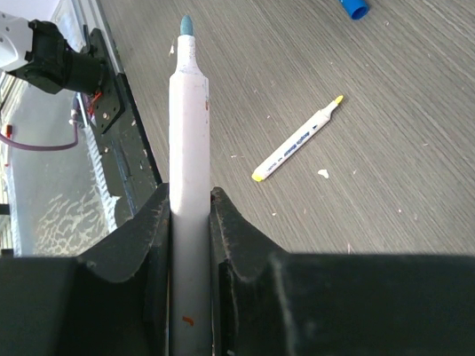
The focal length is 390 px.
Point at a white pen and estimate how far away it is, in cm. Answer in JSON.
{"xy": [296, 140], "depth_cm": 34.7}
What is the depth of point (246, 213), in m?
0.387
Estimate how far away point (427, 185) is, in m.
0.269
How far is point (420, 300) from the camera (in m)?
0.031
